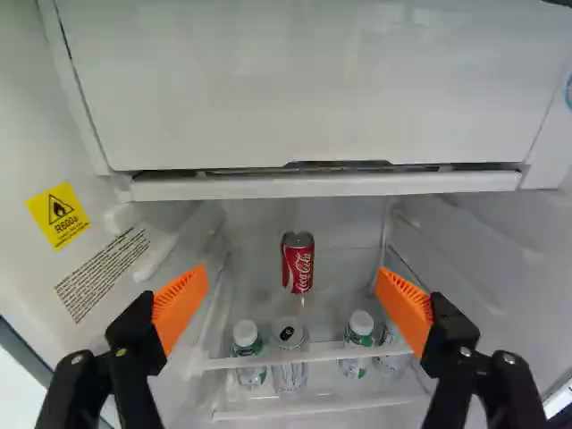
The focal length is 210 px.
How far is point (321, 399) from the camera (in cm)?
38.4
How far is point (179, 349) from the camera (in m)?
0.26
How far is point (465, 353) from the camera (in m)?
0.10
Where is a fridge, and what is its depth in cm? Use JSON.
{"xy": [477, 232], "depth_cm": 28.0}
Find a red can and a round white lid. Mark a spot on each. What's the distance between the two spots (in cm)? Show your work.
Red can: pixel (297, 248), depth ≈ 36.8 cm
Round white lid: pixel (360, 321), depth ≈ 37.1 cm
Difference across the image ≈ 16.9 cm
Depth difference = 37.1 - 36.8 = 0.3 cm
Distance = √(difference across the image² + depth difference²) = √(16.9² + 0.3²) = 16.9 cm
